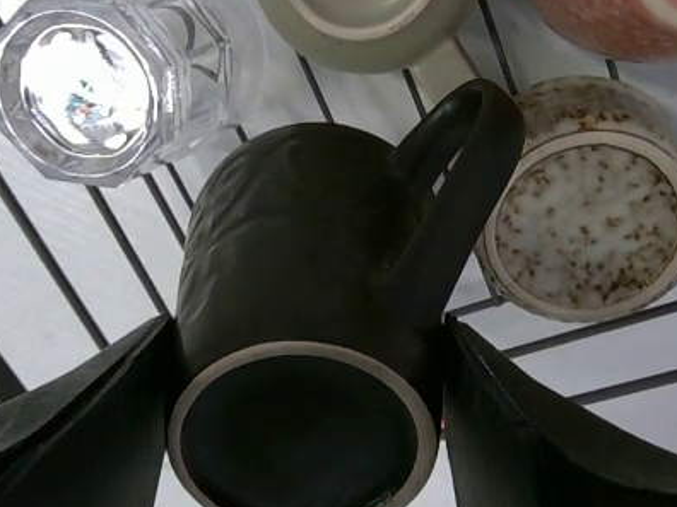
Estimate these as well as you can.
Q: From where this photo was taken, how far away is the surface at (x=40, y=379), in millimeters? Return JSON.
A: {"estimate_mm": 324}
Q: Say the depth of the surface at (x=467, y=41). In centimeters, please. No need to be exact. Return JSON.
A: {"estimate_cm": 23}
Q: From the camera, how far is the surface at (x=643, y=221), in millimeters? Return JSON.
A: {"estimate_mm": 189}
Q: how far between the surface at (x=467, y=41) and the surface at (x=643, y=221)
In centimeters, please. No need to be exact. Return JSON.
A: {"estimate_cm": 9}
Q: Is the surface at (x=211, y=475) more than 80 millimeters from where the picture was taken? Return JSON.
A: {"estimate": true}
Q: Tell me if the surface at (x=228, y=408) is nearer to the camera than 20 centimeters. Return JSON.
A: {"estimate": true}
